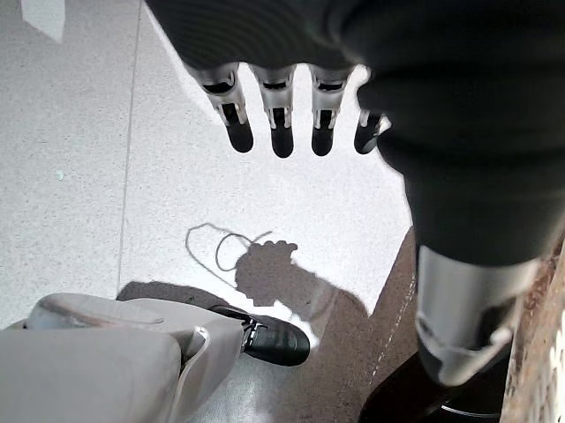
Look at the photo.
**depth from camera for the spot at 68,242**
Around 49.1 centimeters.

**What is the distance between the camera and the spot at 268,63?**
Around 9.0 centimeters.

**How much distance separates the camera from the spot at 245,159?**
Around 56.9 centimeters.

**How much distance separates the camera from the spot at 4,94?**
Around 53.7 centimeters.

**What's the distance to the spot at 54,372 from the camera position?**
Around 12.5 centimeters.

